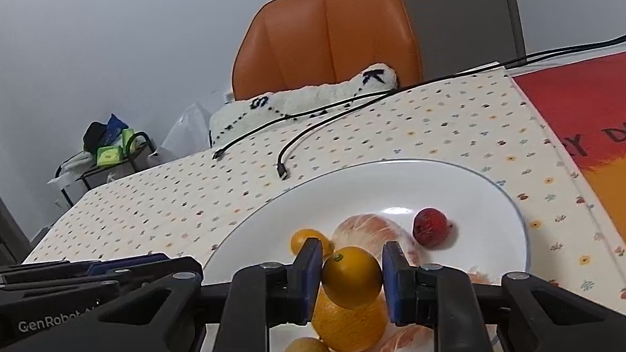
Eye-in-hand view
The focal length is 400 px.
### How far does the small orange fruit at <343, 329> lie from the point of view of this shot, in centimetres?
18.6

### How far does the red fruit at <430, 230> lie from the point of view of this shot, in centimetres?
24.9

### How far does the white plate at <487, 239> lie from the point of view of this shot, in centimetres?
22.6

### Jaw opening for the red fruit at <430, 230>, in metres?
0.024

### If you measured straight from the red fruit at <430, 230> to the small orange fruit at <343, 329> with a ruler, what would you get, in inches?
3.6

